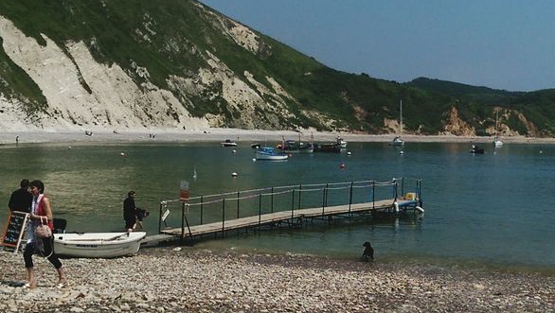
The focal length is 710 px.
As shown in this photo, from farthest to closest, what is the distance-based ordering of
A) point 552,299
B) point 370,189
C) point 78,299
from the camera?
point 370,189, point 552,299, point 78,299

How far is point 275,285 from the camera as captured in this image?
2079 centimetres

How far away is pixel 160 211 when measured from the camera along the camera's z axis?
32.6 meters

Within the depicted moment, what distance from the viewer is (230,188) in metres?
61.4

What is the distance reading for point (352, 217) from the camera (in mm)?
43897

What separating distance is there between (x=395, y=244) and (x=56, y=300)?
21.2 meters

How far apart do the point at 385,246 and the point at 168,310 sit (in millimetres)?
19223

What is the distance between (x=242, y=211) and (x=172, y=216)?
5647mm

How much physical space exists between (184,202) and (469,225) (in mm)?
18422

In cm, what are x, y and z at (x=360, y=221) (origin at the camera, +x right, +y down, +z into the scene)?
(511, 400, 4295)

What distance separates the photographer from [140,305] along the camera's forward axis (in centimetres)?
1655

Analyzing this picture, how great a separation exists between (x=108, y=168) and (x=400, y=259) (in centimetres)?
4954

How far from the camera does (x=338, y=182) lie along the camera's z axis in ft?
246

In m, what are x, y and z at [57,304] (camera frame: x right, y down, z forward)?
(-4.76, 3.26, 16.10)

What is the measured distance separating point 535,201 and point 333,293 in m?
41.8

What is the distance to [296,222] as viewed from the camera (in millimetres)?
40430

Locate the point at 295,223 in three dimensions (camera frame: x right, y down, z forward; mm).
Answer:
(1119, 3822, 40247)

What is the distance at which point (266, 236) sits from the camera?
119 ft

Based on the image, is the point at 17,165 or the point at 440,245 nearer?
the point at 440,245

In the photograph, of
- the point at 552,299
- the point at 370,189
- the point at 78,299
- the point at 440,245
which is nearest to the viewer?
the point at 78,299

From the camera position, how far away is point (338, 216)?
43488mm

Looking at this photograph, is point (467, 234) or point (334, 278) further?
point (467, 234)

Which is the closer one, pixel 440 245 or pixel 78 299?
pixel 78 299
